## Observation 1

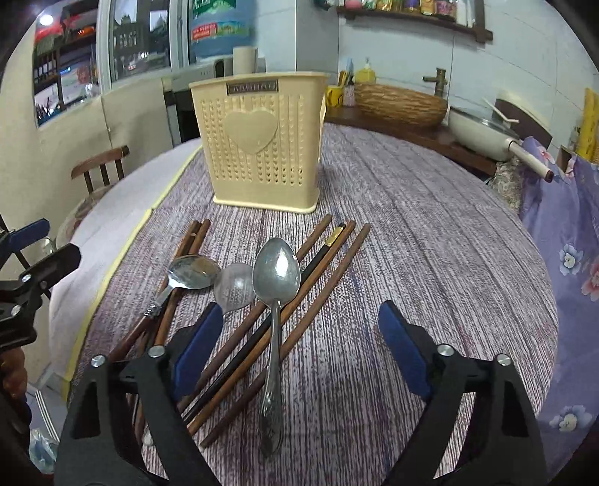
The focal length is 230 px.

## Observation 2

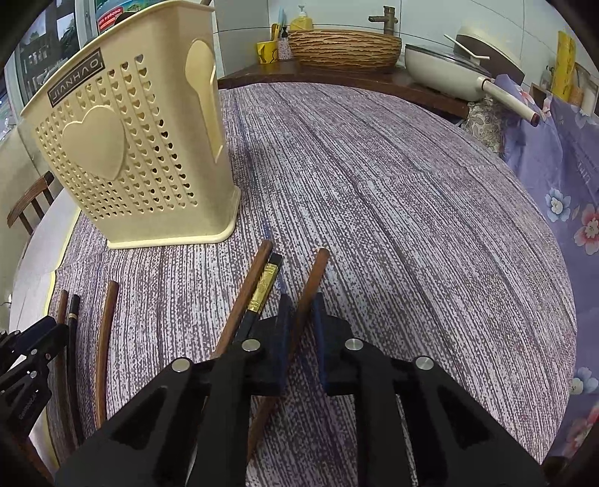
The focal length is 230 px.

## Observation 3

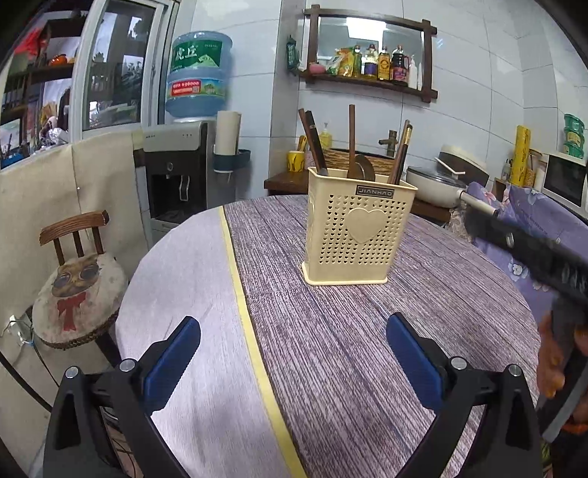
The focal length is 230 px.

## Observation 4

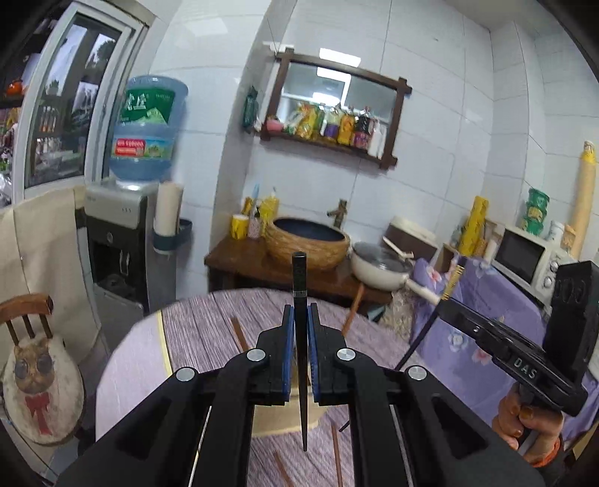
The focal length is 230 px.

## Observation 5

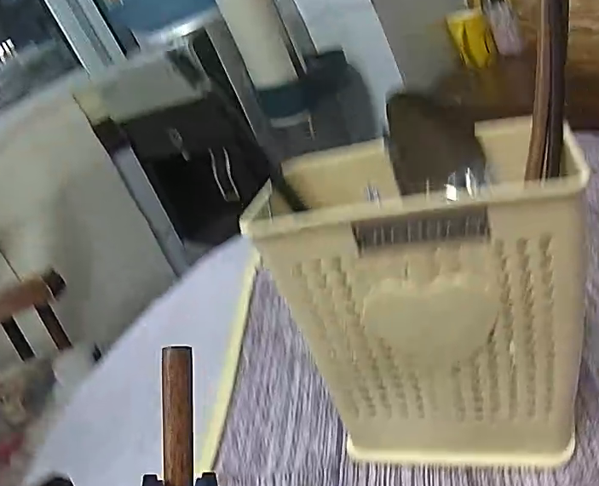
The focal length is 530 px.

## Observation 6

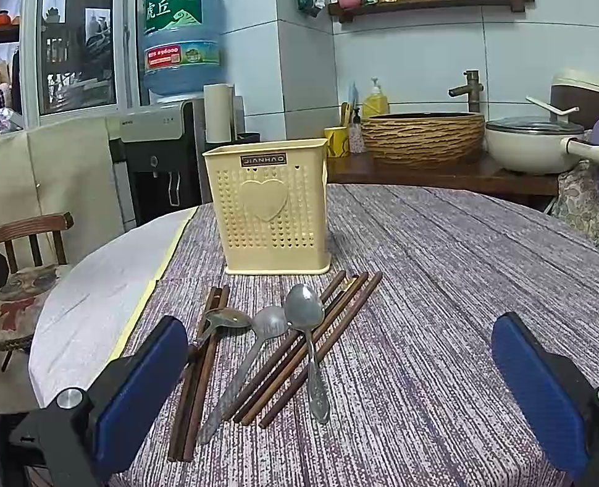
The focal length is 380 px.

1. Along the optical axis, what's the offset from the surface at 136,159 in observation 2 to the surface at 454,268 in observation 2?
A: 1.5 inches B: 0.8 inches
A
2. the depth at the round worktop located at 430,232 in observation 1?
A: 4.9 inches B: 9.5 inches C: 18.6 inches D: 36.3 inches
B
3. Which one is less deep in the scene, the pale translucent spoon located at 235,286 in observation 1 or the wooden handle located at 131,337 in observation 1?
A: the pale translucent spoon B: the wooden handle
B
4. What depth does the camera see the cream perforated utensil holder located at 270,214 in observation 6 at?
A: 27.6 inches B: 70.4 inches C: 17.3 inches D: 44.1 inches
C
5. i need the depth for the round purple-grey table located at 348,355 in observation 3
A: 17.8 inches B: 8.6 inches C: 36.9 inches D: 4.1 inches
B
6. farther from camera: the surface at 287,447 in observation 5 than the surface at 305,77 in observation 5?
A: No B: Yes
A
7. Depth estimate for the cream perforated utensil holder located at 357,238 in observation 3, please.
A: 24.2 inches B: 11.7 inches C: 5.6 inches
B
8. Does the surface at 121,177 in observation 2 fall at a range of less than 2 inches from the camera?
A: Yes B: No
B
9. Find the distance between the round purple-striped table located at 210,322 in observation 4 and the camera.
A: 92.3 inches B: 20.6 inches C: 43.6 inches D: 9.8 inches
B
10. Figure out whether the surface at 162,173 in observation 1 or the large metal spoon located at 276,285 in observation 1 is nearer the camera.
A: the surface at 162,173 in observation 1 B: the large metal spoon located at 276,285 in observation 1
B
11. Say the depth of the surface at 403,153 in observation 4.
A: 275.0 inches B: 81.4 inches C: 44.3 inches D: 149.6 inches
C
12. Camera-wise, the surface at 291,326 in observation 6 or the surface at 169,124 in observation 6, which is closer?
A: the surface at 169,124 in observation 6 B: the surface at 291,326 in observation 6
B
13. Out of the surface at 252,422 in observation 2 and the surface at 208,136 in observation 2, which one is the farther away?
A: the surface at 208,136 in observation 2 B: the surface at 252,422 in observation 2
A
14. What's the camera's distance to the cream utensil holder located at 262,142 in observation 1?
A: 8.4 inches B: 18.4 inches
A
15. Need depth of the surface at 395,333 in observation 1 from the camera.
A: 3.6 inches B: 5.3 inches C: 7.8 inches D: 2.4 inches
A
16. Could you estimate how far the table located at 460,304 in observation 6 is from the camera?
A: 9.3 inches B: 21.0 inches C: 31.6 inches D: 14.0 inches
D
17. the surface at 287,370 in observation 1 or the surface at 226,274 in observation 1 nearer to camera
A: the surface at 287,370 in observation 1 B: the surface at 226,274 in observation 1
A
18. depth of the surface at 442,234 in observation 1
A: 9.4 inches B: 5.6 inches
A
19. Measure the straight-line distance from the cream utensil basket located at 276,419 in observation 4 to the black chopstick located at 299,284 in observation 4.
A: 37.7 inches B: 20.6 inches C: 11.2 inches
C
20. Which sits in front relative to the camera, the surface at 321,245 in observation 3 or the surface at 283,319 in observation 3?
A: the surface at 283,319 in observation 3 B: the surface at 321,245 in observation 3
A
